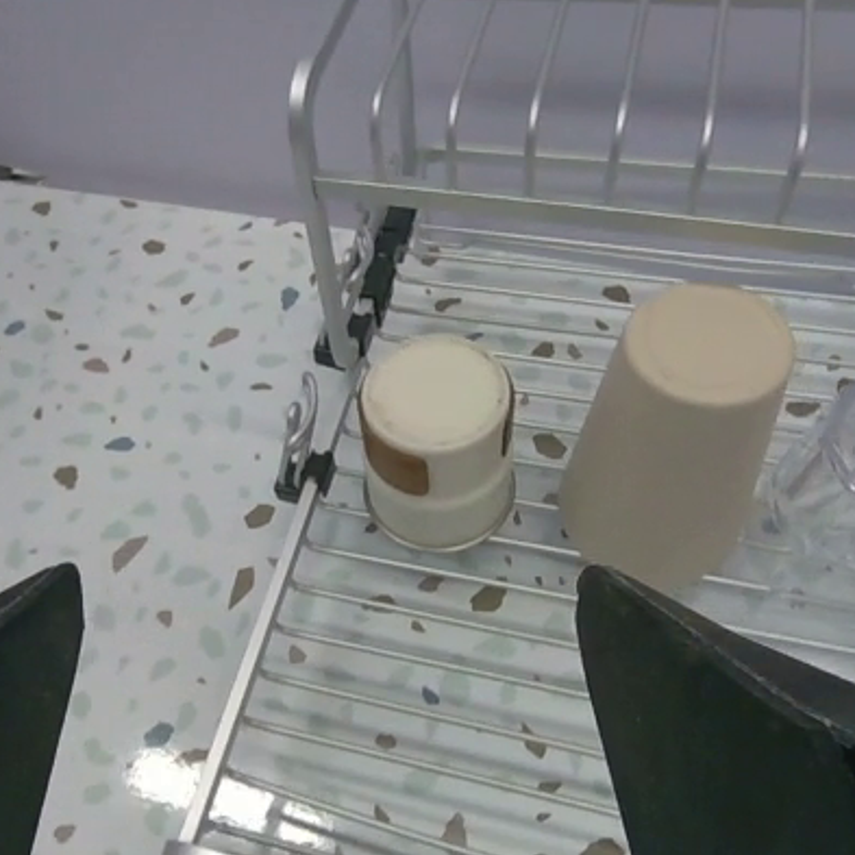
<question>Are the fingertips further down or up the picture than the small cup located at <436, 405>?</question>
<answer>down</answer>
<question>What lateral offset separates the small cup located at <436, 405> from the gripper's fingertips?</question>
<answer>4 cm right</answer>
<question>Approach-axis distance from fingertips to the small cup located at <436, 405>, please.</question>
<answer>18 cm</answer>
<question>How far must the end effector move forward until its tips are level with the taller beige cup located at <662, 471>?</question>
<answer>14 cm</answer>
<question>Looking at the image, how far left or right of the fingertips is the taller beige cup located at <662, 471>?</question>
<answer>13 cm right</answer>
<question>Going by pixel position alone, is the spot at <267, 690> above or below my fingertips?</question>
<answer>below</answer>
